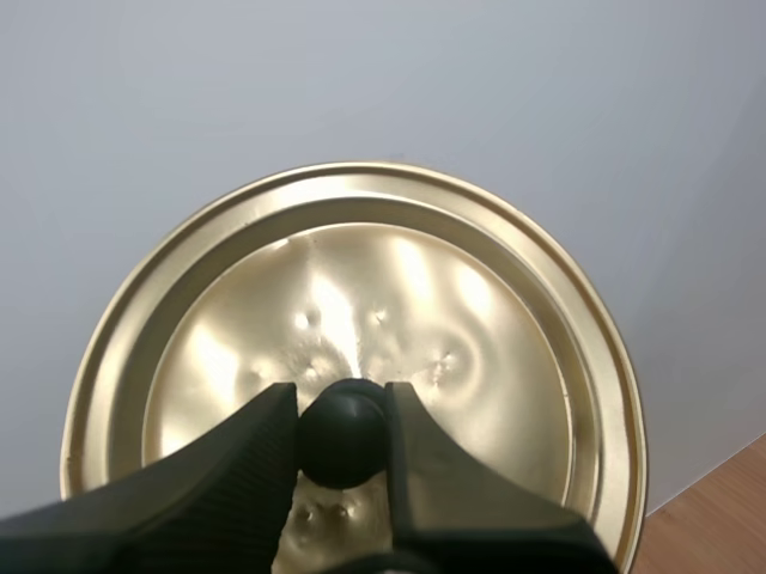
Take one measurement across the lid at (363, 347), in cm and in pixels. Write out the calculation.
Physical size ≈ 16.0 cm
Edges: (105, 313), (634, 383)
Size in pixels = √((634 − 105)² + (383 − 313)²) = 534 px
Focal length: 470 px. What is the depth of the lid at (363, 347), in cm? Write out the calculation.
Distance = focal length × physical size ÷ size in pixels = 470 × 16.0 ÷ 534 = 14.1 cm
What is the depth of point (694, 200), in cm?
40.2
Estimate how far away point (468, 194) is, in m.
0.147
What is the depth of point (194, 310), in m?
0.155
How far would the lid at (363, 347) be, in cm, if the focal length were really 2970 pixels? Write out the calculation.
Distance = focal length × physical size ÷ size in pixels = 2970 × 16.0 ÷ 534 = 89.0 cm
